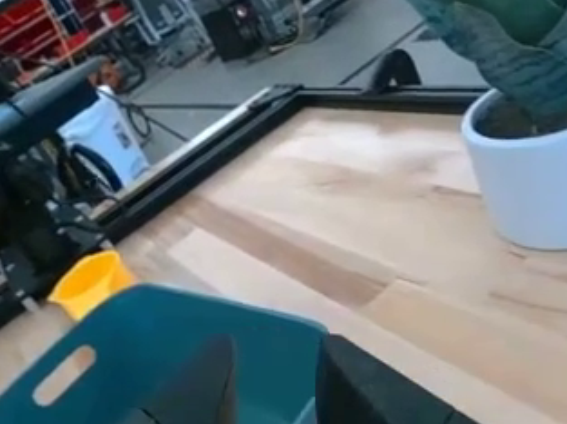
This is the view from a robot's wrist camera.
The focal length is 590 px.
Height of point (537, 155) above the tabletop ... 67 mm
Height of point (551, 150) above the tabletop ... 68 mm
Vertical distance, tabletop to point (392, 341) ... 0 mm
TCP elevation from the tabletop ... 178 mm
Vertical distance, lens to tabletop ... 247 mm
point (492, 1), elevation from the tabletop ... 150 mm
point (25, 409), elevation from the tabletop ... 69 mm
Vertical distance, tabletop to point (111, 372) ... 44 mm
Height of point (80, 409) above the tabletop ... 42 mm
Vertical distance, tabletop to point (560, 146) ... 69 mm
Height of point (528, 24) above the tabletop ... 131 mm
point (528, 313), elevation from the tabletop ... 0 mm
